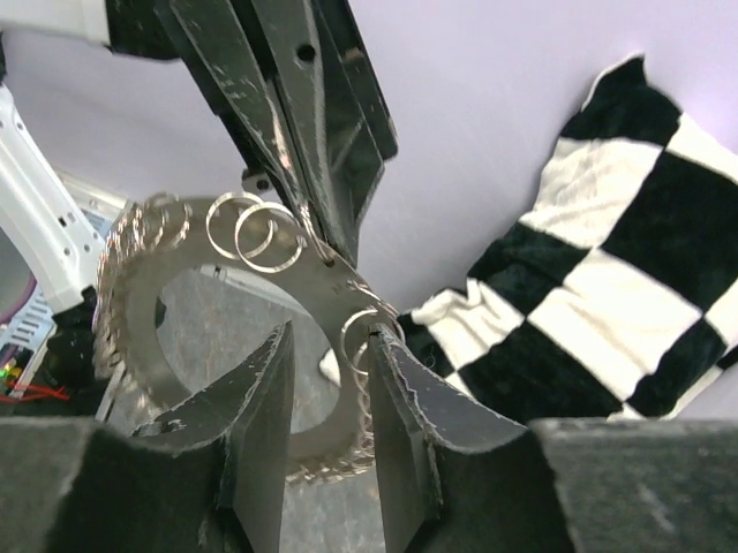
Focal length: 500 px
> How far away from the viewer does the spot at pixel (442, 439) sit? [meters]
Approximately 0.068m.
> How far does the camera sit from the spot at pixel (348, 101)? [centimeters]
Approximately 21.6cm.
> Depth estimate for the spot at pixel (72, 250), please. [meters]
Approximately 0.417m.
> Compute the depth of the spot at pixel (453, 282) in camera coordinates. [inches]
Approximately 34.2in.
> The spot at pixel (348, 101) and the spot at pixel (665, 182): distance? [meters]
Approximately 0.550m.
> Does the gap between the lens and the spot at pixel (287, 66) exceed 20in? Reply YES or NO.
NO.
